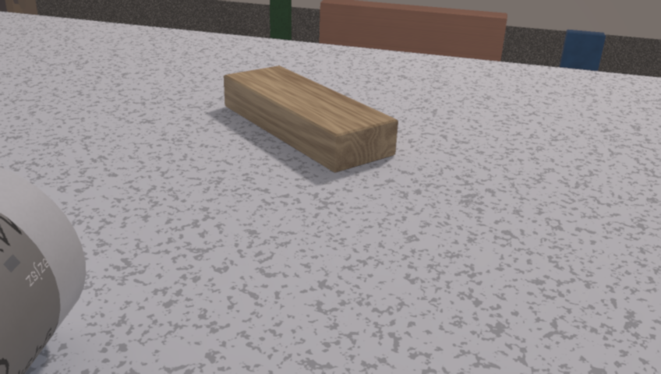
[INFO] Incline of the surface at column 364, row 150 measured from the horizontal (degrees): 90 degrees
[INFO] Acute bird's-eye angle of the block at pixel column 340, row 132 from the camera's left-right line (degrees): 53 degrees
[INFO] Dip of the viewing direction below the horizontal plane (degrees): 27 degrees
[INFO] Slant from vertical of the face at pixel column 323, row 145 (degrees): 0 degrees
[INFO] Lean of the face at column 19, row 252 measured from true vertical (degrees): 34 degrees
